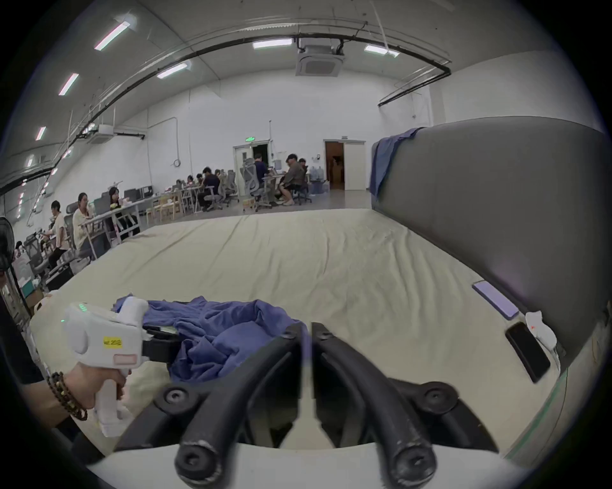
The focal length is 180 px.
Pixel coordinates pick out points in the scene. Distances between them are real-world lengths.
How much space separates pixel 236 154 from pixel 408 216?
716.7 centimetres

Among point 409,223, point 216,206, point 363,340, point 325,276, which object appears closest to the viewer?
point 363,340

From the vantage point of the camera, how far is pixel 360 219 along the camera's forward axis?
1039mm

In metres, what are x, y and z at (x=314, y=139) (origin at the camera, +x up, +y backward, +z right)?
(4.069, -6.234, 0.348)

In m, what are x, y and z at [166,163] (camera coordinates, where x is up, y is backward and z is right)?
(3.595, -5.959, -6.181)

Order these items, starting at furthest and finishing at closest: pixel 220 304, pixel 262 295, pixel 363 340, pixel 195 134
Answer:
pixel 195 134, pixel 262 295, pixel 220 304, pixel 363 340

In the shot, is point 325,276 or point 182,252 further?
point 182,252

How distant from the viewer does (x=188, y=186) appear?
4529 millimetres

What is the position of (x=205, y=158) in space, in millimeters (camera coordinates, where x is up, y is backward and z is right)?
(3515, -6144, -4083)

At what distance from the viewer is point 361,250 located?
651mm

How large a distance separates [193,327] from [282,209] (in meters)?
3.836

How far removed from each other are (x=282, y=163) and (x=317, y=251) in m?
6.707

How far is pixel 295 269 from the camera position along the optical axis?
55.0 cm

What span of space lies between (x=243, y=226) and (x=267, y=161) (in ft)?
20.863

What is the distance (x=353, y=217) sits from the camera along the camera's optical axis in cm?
108.0

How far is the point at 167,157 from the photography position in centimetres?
584.9

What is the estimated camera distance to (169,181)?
6270 millimetres

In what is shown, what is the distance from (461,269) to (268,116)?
756.7 cm

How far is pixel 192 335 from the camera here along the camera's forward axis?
0.906 ft

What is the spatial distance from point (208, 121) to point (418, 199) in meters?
8.143

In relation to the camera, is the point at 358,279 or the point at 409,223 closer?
the point at 358,279

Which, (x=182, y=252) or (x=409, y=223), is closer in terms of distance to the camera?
(x=182, y=252)

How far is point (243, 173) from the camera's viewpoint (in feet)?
11.854
